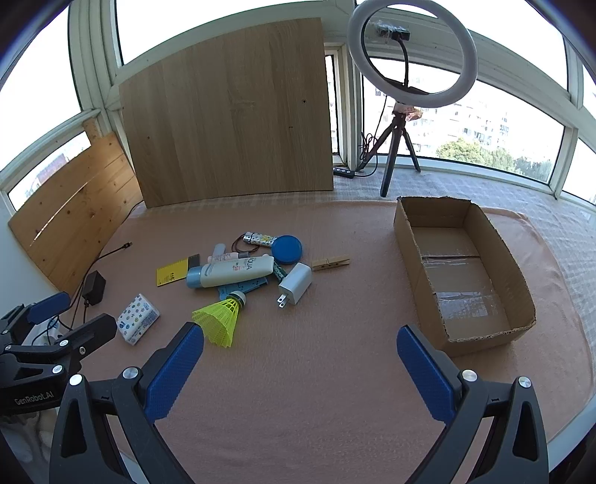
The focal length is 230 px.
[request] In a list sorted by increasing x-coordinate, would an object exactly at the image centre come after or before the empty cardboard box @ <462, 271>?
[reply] Before
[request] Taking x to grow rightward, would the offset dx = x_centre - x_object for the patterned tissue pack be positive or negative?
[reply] Positive
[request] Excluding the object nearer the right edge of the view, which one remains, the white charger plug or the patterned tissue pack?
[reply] The patterned tissue pack
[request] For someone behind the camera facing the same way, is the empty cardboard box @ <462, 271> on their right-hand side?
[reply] Yes
